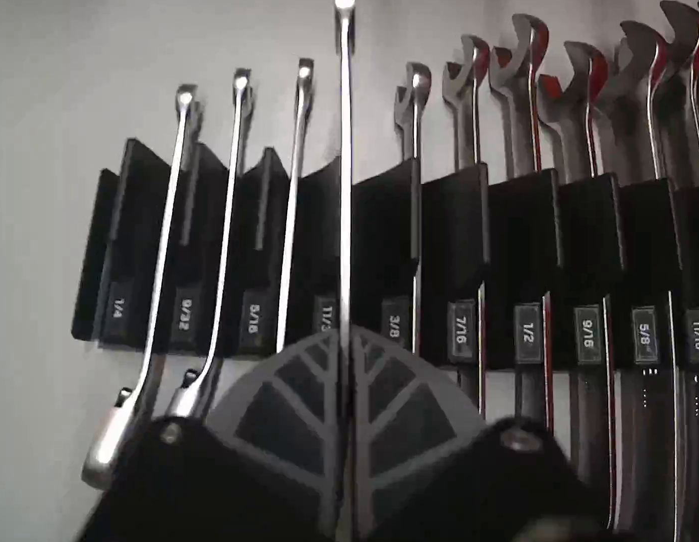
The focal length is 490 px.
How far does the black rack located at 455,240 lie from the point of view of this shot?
131 mm

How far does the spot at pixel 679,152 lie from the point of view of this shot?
154 mm

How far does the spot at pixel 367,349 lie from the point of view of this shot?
111 mm

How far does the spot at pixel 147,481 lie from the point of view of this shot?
69 mm

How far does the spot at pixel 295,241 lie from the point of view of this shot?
136 mm

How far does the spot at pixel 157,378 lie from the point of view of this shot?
146 mm

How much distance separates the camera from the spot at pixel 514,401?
153 mm

